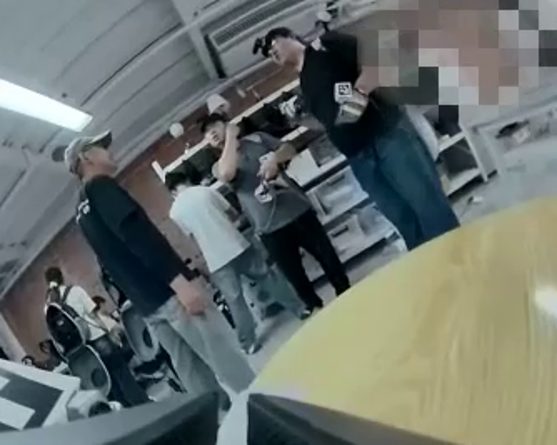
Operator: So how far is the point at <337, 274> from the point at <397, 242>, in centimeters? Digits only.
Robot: 95.4
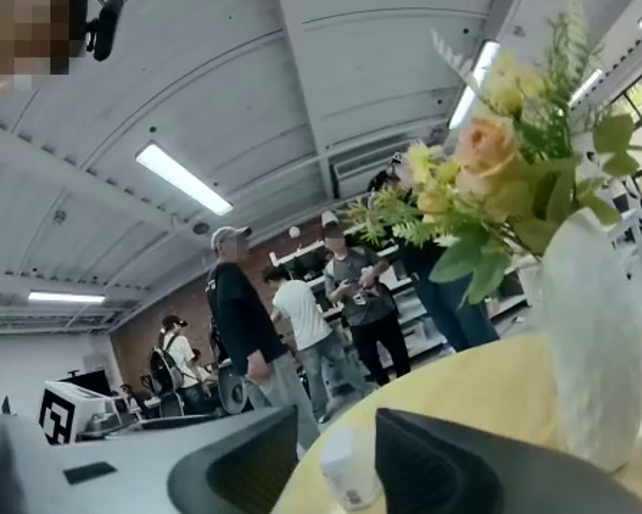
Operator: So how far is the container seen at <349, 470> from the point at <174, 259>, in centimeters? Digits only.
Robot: 424.1
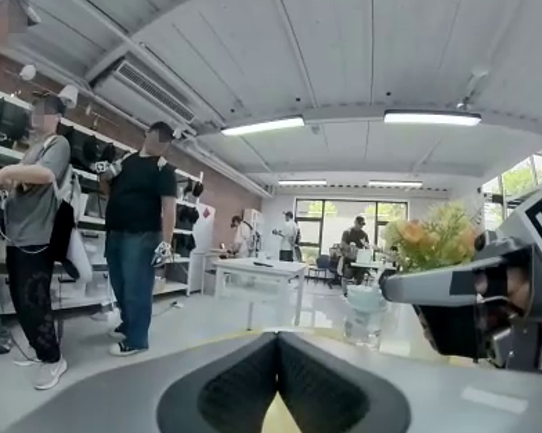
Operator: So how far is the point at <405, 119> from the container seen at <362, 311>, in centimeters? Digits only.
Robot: 267.2
